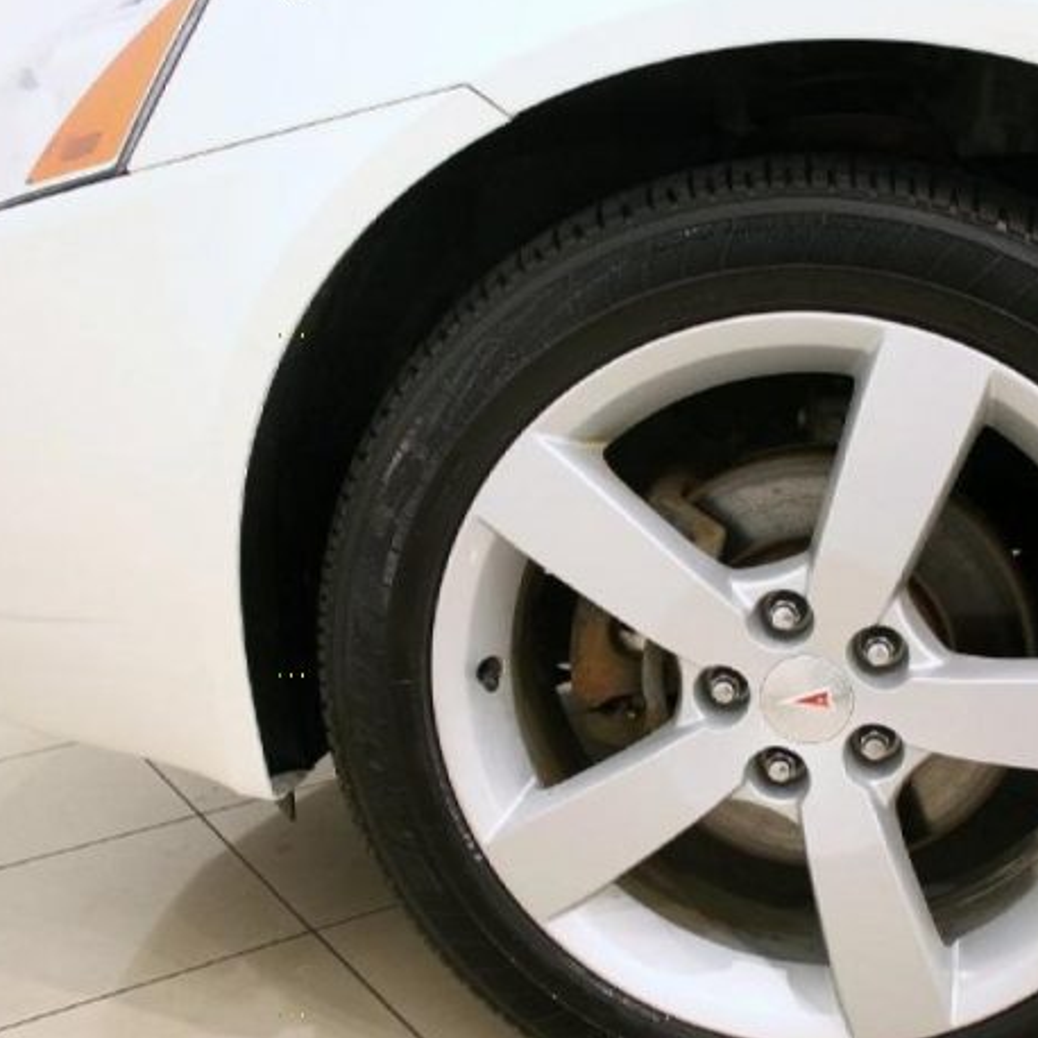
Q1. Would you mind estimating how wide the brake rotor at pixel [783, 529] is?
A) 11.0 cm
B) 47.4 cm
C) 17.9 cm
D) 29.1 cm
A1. D) 29.1 cm

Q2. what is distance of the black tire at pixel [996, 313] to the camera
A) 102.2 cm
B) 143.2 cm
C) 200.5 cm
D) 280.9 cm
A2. A) 102.2 cm

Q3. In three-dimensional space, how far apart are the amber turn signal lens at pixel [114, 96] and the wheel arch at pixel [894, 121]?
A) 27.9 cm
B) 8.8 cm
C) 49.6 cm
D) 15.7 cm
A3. C) 49.6 cm

